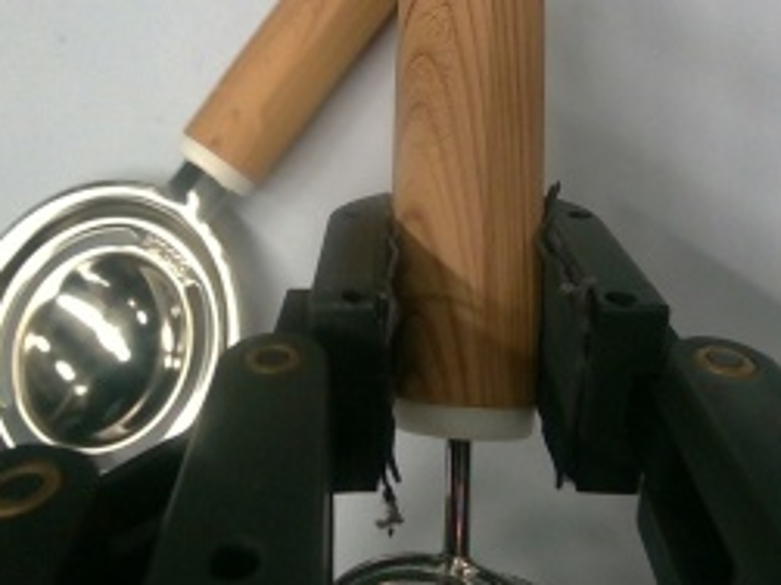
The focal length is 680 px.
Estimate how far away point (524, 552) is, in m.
0.128
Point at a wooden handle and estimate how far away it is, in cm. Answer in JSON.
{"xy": [468, 185], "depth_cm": 9.5}
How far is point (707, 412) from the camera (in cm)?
6.4
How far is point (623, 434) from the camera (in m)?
0.077
